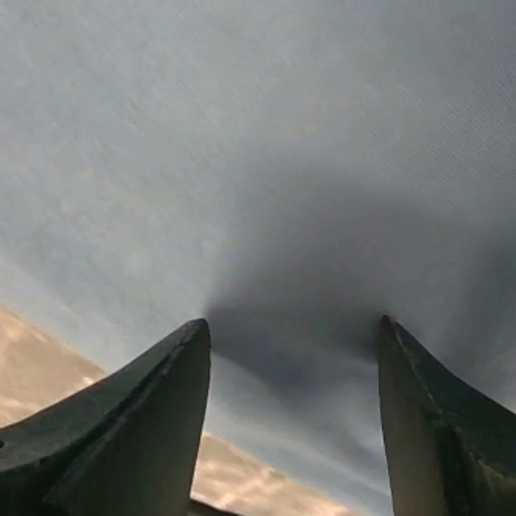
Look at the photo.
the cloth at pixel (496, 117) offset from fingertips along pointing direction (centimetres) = 1.4
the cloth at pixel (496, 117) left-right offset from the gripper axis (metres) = right: 0.039
